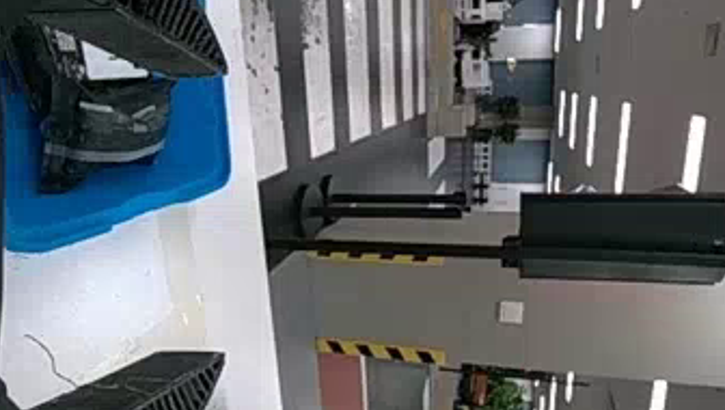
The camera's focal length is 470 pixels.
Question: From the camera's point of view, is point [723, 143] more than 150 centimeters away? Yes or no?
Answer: Yes

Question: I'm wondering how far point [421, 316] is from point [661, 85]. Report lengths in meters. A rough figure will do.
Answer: 3.87 meters or so.

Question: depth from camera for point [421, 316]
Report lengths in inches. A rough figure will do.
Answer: It's 105 inches away.

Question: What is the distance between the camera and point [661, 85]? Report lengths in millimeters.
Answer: Somewhere near 4624 millimeters.

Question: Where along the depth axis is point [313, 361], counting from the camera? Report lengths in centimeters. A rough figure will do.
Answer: Somewhere near 289 centimeters.

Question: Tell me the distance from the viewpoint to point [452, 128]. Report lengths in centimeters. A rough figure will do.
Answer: 726 centimeters from the camera.

